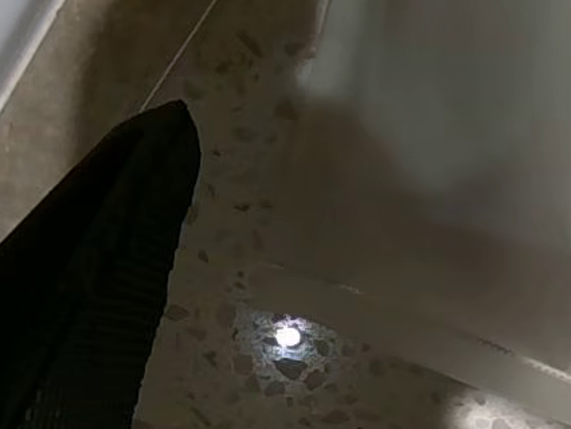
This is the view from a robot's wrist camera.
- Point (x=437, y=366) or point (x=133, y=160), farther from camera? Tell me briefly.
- It would be point (x=437, y=366).
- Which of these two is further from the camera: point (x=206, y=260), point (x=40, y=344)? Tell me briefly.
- Point (x=206, y=260) is further away.
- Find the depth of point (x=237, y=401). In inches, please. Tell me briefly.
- Somewhere near 6.8 in.
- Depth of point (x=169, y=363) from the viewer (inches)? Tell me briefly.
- Approximately 6.7 in.
